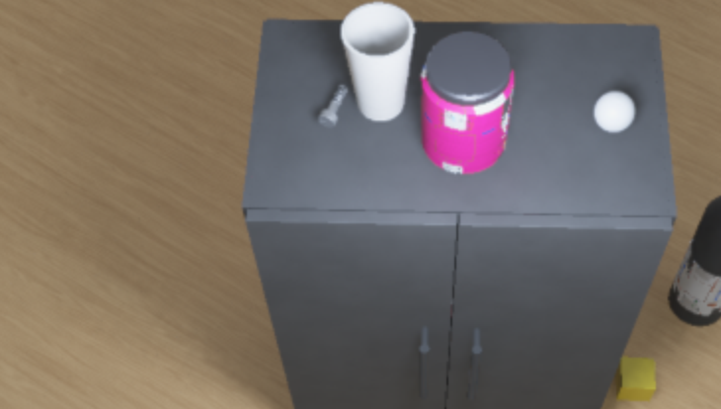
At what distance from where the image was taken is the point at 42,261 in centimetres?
176.1

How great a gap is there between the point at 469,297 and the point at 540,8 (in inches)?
36.38

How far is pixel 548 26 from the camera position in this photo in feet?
3.966

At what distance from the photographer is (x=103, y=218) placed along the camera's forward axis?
5.902 feet

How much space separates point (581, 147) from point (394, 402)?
0.511 metres

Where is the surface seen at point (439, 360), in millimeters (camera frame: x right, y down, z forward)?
(98, 192, 1355)

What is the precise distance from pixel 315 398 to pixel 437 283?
37.0 cm

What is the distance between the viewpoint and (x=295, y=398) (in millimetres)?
1481

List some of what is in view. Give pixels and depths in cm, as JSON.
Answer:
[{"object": "bottle", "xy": [720, 255], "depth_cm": 147.9}, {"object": "block", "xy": [635, 380], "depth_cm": 155.8}, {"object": "cup", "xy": [386, 72], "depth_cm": 107.5}, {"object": "jar", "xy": [467, 101], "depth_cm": 101.5}]

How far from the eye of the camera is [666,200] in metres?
1.086

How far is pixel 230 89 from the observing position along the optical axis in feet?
6.320

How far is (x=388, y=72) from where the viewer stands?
107.6 centimetres

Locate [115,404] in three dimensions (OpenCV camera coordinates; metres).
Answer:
(-0.360, 0.294, 1.626)

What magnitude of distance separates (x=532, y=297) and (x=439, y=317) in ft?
0.373

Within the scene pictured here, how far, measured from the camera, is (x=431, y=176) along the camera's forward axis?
3.650ft
